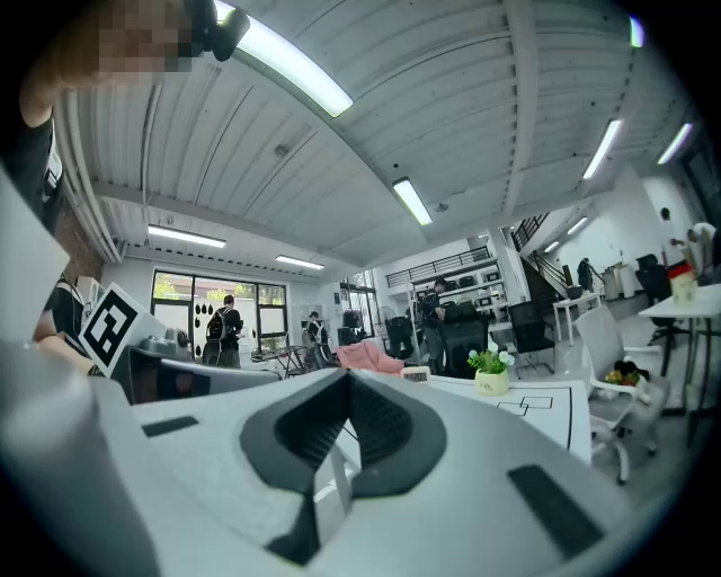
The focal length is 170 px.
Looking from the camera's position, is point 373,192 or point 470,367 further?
point 373,192

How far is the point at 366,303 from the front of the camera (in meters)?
4.85

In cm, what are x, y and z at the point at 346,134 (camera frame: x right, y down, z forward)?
(-6.2, -156.4, 138.1)

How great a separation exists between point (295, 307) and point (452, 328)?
4240 millimetres

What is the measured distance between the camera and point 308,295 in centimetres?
512.1

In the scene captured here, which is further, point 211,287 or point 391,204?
point 211,287

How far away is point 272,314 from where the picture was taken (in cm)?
458.7

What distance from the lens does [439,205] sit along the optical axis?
2.20 metres

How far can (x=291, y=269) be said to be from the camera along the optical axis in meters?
4.72

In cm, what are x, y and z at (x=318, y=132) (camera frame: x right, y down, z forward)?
(-33.4, -152.8, 130.2)

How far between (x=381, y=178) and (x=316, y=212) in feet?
3.79

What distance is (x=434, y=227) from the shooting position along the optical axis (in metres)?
3.35

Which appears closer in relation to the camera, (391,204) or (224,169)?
(224,169)

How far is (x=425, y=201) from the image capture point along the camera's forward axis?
2535 mm

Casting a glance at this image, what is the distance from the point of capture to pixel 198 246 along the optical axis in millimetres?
2744

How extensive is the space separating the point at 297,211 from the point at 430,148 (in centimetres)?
203.0

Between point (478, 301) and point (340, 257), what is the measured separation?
125.75 inches

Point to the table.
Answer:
[553, 407]
